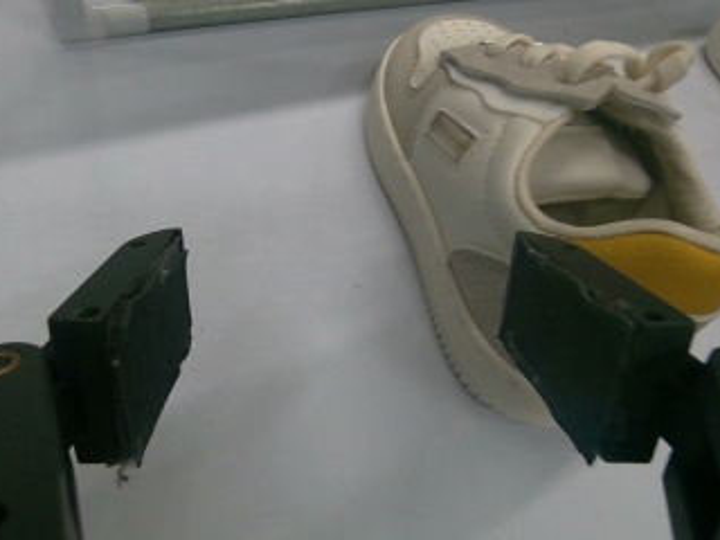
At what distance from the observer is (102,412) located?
0.071m

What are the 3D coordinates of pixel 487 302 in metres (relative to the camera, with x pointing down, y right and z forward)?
(0.008, 0.032, 0.127)

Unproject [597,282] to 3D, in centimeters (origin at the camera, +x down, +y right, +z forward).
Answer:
(0.2, 3.9, 8.3)

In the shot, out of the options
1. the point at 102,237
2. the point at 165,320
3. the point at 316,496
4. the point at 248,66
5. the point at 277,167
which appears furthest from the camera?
the point at 248,66

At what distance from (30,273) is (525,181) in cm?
13.8

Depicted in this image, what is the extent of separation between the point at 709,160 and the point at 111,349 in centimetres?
28.9

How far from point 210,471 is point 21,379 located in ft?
0.225

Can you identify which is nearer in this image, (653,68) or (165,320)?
(165,320)

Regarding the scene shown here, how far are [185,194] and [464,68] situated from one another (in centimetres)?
9.9

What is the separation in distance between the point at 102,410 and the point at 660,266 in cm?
10.8

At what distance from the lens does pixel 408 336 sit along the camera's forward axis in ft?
0.518

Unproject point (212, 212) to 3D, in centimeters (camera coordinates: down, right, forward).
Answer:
(-2.0, -5.0, 16.3)

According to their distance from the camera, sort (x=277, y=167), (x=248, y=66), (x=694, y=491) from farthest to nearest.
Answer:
(x=248, y=66) > (x=277, y=167) > (x=694, y=491)

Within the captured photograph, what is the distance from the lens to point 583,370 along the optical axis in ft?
0.272

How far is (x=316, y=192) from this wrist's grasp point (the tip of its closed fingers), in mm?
77

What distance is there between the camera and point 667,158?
0.139 m

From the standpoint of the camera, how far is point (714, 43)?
297 mm

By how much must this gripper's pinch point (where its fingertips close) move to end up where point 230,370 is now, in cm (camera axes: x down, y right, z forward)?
(3.3, -3.2, 2.9)

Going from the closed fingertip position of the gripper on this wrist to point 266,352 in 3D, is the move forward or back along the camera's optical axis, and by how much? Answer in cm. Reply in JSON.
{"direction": "forward", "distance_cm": 3.5}

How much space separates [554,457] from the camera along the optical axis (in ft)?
0.490

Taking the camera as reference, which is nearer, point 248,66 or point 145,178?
point 145,178

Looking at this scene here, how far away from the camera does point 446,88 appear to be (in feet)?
0.509

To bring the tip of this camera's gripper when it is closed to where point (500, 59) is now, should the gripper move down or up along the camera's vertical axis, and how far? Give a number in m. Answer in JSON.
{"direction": "up", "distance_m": 0.058}

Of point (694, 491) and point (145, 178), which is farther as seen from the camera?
point (145, 178)

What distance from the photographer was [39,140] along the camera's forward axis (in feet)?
0.523

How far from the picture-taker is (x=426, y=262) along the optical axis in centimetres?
15.9

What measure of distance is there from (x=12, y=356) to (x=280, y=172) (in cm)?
12.4
